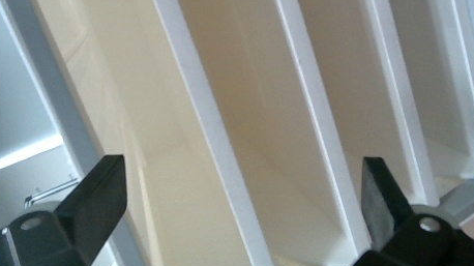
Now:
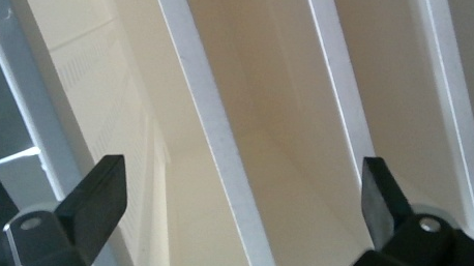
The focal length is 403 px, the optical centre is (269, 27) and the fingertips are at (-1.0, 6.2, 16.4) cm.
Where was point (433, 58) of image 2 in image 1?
[381, 56]
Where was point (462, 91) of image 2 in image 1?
[405, 82]
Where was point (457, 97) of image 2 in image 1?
[402, 87]
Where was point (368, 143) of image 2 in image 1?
[334, 132]
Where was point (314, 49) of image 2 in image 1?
[284, 52]
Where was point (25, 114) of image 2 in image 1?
[54, 118]
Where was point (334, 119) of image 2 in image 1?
[305, 113]
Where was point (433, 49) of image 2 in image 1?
[381, 48]
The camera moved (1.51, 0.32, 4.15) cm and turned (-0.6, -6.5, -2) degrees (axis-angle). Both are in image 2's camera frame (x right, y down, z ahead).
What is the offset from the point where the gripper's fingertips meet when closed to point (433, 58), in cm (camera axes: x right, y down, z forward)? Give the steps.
Match in image 1: (381, 56)
Lens distortion: small
Without the rotation = (381, 56) rotated by (0.6, 6.5, 2) degrees = (431, 58)
Parallax in x = 431 - 433 = -2 px, too small to triangulate
Depth by eye: about 23.0 cm
Right of the camera = (x - centre x) * depth / focal length = (433 - 269) * 23.0 / 403 = 9.4 cm
Down from the camera = (y - centre y) * depth / focal length = (58 - 27) * 23.0 / 403 = 1.8 cm
From the fingertips = (right, down, depth) - fingertips = (9.4, 1.8, 23.0) - (-1.0, 6.2, 16.4) = (10.4, -4.4, 6.6) cm
Is that point where the fingertips would close? no
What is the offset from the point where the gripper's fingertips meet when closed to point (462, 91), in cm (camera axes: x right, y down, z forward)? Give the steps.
Match in image 1: (405, 82)
Lens distortion: small
Without the rotation = (405, 82) rotated by (0.6, 6.5, 2) degrees = (456, 86)
Parallax in x = 456 - 462 = -6 px, too small to triangulate
Depth by eye: about 22.6 cm
Right of the camera = (x - centre x) * depth / focal length = (462 - 269) * 22.6 / 403 = 10.8 cm
Down from the camera = (y - centre y) * depth / focal length = (91 - 27) * 22.6 / 403 = 3.6 cm
From the fingertips = (right, down, depth) - fingertips = (10.8, 3.6, 22.6) - (-1.0, 6.2, 16.4) = (11.8, -2.6, 6.2) cm
Is that point where the fingertips would close? no
